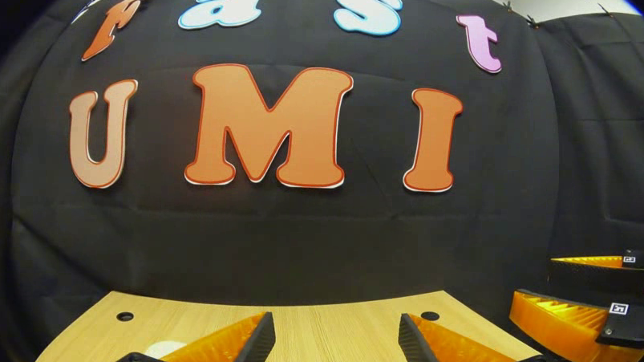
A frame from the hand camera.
* **lens-to-surface at 331,296 distance:** 67.6cm
* **the surface at 204,88 z-depth:** 53.6cm
* **the surface at 535,148 depth:** 65.1cm
* **measured depth of the surface at 174,317:** 52.5cm
* **additional distance the surface at 439,235 beyond the surface at 168,138:** 13.9cm
